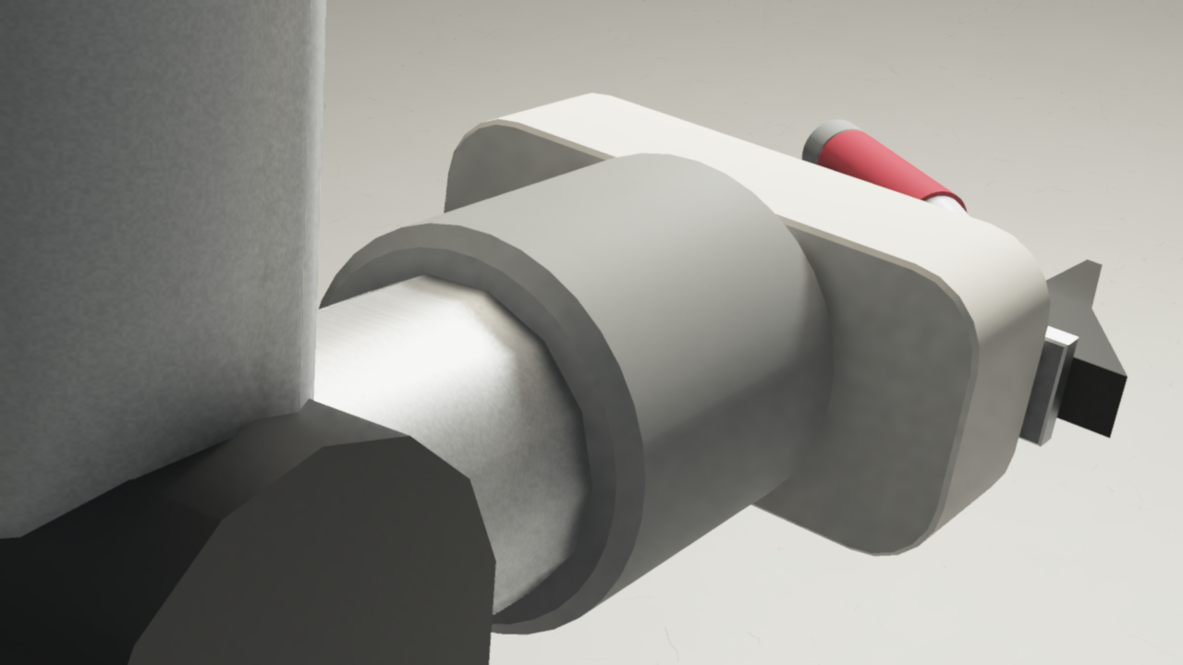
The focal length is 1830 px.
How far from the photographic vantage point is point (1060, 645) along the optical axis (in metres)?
0.815

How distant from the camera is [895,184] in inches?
15.98

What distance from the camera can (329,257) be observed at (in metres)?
1.169

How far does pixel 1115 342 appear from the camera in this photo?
1036 millimetres

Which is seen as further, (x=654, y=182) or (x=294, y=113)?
(x=654, y=182)

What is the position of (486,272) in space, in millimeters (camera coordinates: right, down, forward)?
(-15, -9, 266)

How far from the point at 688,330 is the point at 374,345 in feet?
0.173

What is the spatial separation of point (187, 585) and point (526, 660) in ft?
2.138

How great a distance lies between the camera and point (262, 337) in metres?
0.197

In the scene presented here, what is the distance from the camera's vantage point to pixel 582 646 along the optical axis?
829 mm

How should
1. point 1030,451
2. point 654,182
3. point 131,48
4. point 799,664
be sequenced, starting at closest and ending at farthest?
point 131,48 → point 654,182 → point 799,664 → point 1030,451

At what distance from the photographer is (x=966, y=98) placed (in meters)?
1.342

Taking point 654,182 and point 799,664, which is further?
point 799,664

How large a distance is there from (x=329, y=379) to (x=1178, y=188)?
1055 mm

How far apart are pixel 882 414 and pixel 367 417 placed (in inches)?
4.27

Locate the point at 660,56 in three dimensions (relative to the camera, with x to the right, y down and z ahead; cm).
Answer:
(5.4, -21.7, 143.8)

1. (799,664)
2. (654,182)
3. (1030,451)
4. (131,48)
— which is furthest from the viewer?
(1030,451)

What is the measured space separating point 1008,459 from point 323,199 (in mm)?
955

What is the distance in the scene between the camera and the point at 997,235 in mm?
319

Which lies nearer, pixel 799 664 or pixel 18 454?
pixel 18 454

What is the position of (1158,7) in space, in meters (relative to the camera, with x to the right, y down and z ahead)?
(0.460, -0.263, 1.482)

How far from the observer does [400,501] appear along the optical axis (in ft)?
0.684
